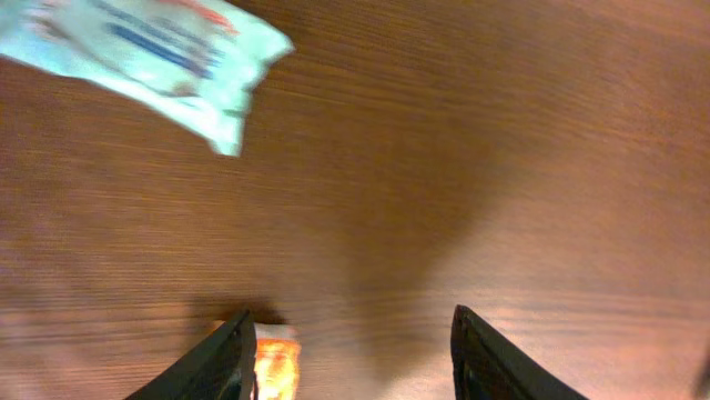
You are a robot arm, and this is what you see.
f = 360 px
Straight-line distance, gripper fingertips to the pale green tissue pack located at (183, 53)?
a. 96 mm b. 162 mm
b.
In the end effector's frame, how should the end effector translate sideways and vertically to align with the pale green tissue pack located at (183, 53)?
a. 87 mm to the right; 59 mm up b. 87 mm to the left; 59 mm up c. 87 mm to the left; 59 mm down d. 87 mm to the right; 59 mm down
b.
